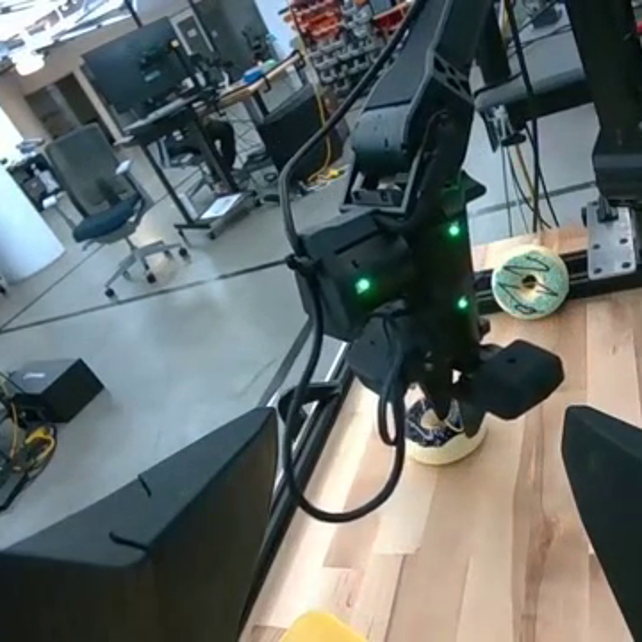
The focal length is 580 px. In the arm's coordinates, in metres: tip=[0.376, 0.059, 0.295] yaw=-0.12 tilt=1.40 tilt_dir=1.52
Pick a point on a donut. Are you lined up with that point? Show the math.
Donut: at (443, 437)
Going straight down, the gripper lands: below the picture
Offset right in the picture ≈ -0.060 m
Offset up in the picture ≈ 0.315 m
Picture right, in the arm's axes = (cos(yaw), sin(yaw)) = (cos(-0.12), sin(-0.12)) = (0.993, -0.120)
Picture up, in the arm's axes = (-sin(yaw), cos(yaw)) = (0.120, 0.993)
Move = offset right * picture right + offset up * picture up = -0.060 * (0.993, -0.120) + 0.315 * (0.120, 0.993) = (-0.022, 0.320) m
Goal = tip + move = (0.376, 0.059) + (-0.022, 0.320) = (0.354, 0.379) m
Distance to move = sqrt((-0.022)^2 + 0.320^2) = 0.321 m
Lined up (within 0.02 m)? 0.321 >= 0.02, so no
